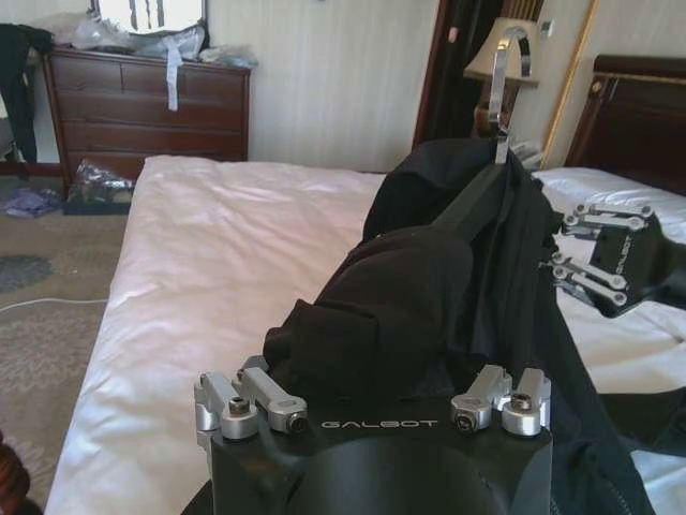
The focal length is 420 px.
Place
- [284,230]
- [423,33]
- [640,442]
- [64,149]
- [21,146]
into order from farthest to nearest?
[423,33] → [64,149] → [21,146] → [284,230] → [640,442]

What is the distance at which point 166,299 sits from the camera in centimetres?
72.2

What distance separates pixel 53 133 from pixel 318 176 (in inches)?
92.27

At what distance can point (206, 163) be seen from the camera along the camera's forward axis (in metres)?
1.51

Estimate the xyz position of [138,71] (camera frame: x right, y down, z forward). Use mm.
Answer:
(-1258, -1170, 2552)

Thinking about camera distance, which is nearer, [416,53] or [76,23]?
[76,23]

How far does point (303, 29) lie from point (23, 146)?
6.775ft

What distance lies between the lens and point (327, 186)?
1.49 m

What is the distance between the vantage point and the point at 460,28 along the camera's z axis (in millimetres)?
3443

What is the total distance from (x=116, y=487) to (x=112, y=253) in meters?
1.98

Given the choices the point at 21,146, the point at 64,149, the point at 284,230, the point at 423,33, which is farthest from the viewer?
the point at 423,33

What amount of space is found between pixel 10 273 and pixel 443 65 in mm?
3344

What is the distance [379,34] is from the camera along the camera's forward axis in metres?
3.41

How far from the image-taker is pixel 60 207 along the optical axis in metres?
2.52

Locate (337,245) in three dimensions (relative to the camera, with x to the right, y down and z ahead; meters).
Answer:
(-0.019, -0.044, 1.025)

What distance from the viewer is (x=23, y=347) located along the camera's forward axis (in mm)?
1458

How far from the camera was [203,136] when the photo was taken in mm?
2838

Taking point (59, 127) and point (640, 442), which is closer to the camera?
point (640, 442)

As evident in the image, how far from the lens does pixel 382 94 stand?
11.919 feet

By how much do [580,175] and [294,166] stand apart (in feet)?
4.32

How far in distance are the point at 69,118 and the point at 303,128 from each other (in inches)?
66.18

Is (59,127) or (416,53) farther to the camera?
(416,53)

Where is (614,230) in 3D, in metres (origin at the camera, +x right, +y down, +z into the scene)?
(0.218, -0.027, 0.338)
